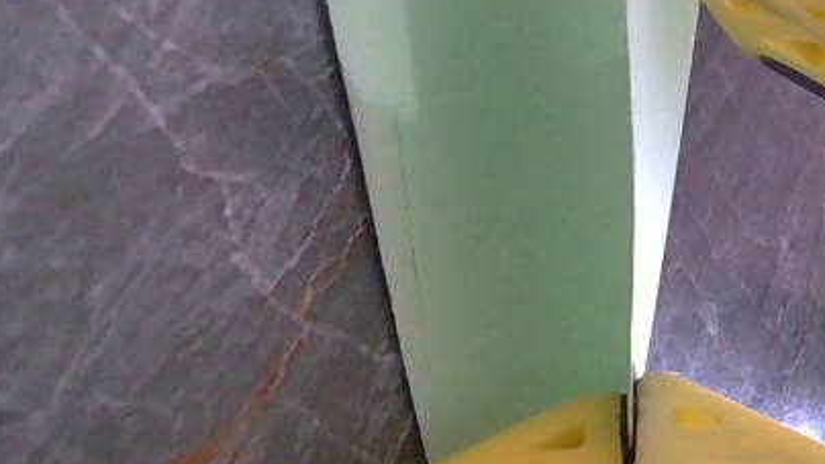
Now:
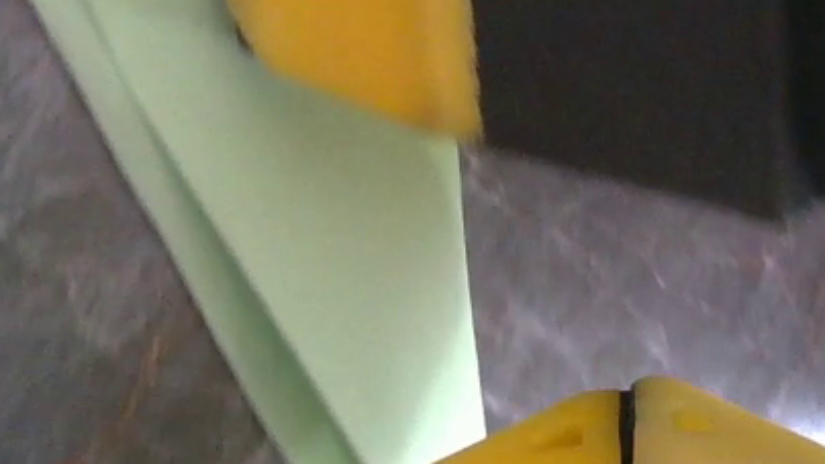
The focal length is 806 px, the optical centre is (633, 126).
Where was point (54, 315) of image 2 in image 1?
[208, 235]
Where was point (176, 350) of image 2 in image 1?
[329, 293]
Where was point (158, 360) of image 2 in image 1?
[311, 304]
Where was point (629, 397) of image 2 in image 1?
on the gripper
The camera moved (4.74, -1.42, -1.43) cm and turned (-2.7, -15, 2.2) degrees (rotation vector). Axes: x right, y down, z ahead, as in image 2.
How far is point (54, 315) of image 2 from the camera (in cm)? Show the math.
Match in image 1: (208, 235)
Lens distortion: small
Without the rotation = (208, 235) rotated by (2.7, 15, -2.2) degrees = (455, 199)
Shift in x = 455 - 54 = 401 px
Pixels from centre = 455 - 633 = -178 px
Depth = (focal length * move right - pixels from centre * move ahead) / shift = (806 * 4.74 - (-178) * (-1.43)) / 401 = (3820.44 - 254.54) / 401 = 3565.9 / 401 = 8.9 cm
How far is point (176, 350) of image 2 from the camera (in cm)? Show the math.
Match in image 1: (329, 293)
Lens distortion: small
Without the rotation = (329, 293) rotated by (2.7, 15, -2.2) degrees = (560, 252)
Shift in x = 560 - 176 = 384 px
Pixels from centre = 560 - 633 = -73 px
Depth = (focal length * move right - pixels from centre * move ahead) / shift = (806 * 4.74 - (-73) * (-1.43)) / 384 = (3820.44 - 104.39) / 384 = 3716.05 / 384 = 9.7 cm
